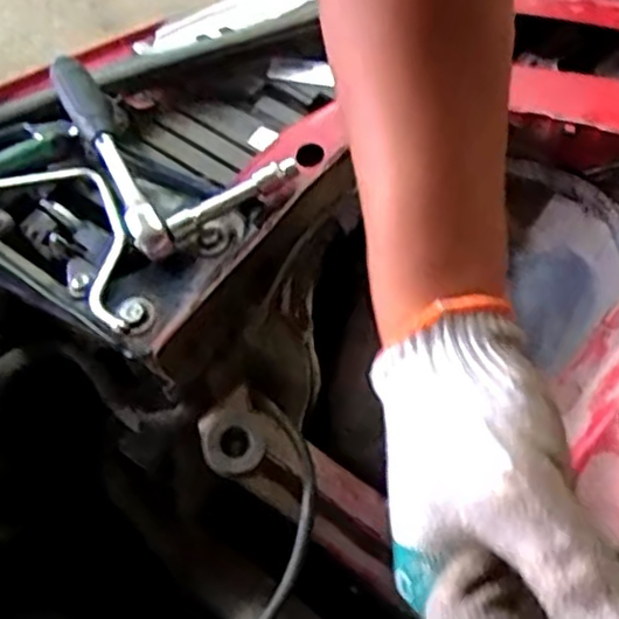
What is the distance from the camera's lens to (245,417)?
492mm

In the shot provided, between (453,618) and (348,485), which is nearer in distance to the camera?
(453,618)

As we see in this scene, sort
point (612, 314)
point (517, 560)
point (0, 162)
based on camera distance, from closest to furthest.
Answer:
point (517, 560), point (612, 314), point (0, 162)

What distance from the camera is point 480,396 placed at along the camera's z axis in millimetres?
258

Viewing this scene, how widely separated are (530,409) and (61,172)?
417 millimetres

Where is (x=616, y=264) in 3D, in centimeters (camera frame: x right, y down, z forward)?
(20.5, -2.9, 47.4)

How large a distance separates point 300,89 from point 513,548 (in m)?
0.456

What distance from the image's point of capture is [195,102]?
2.003 feet

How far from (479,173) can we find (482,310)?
6.6 centimetres

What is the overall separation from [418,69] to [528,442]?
16.5 cm

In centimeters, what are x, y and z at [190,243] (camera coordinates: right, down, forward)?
(-7.5, -4.2, 49.8)

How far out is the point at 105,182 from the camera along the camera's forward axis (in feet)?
1.774

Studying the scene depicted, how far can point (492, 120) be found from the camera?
12.90 inches

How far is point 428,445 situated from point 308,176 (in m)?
0.273

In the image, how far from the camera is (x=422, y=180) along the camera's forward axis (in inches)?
12.11

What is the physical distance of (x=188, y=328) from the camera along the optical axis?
0.470m

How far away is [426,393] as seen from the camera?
274 mm

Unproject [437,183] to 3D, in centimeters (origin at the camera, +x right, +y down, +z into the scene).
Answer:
(5.5, -5.2, 30.7)

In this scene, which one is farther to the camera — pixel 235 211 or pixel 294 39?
pixel 294 39

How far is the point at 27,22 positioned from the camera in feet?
4.744

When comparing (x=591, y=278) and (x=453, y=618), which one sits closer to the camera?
(x=453, y=618)

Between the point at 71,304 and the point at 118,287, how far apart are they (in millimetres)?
32

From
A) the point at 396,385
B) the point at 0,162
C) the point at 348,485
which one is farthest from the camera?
the point at 348,485
